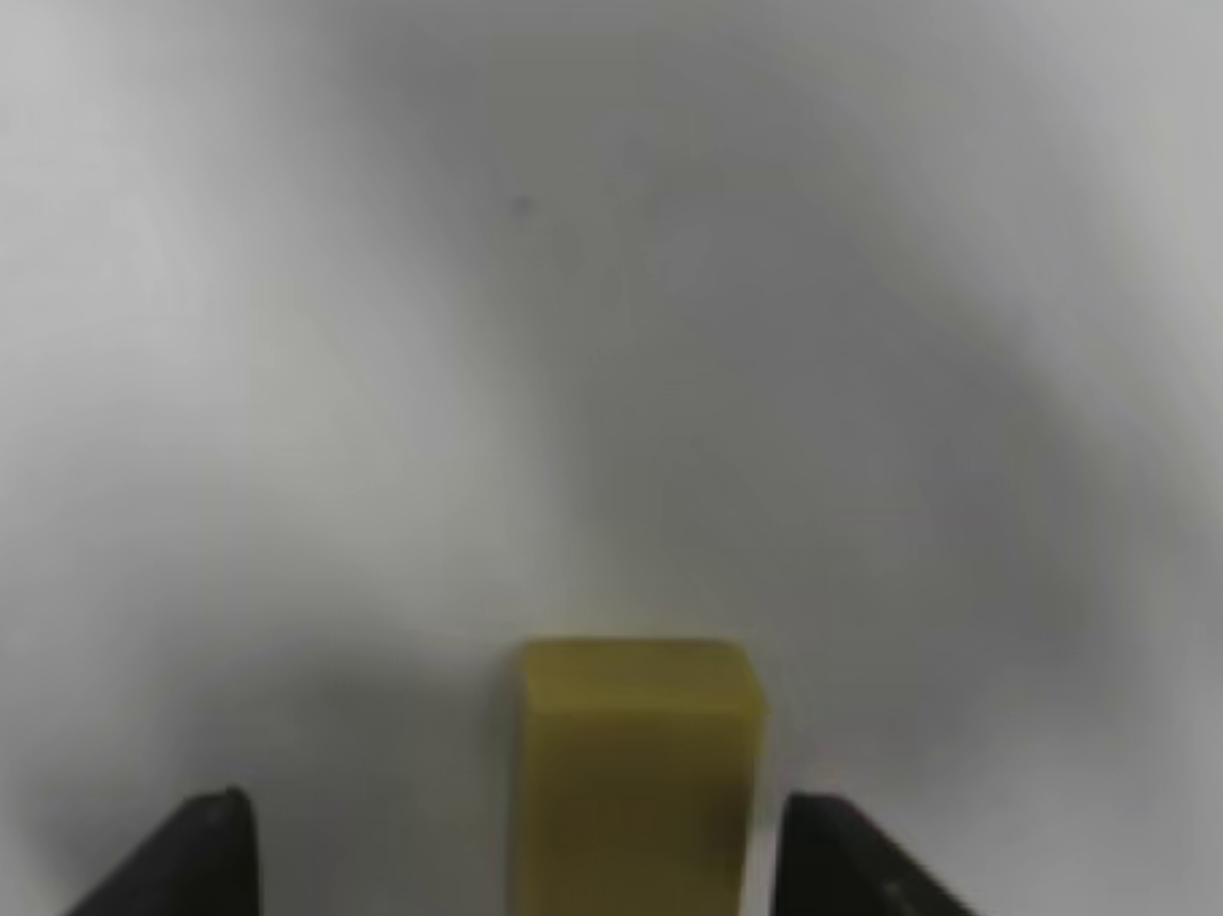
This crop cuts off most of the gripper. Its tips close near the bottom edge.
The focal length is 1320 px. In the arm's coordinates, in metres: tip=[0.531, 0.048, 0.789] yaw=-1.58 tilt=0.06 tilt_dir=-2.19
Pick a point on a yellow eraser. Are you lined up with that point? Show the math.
Yellow eraser: pixel (637, 726)
Going straight down, the gripper lands at: (508, 873)
Offset right in the image ≈ 0.012 m
Offset up in the image ≈ 0.015 m
Image right, in the arm's axes = (cos(yaw), sin(yaw)) = (cos(-1.58), sin(-1.58)) = (-0.009, -1.000)
Image up, in the arm's axes = (-sin(yaw), cos(yaw)) = (1.000, -0.009)
Move = offset right × image right + offset up × image up = 0.012 × (-0.009, -1.000) + 0.015 × (1.000, -0.009) = (0.015, -0.012) m
Target = tip + move = (0.531, 0.048) + (0.015, -0.012) = (0.546, 0.036) m
Length of the move = √(0.015² + (-0.012)²) = 0.019 m
Lined up (within 0.02 m)? 0.019 < 0.02, so yes
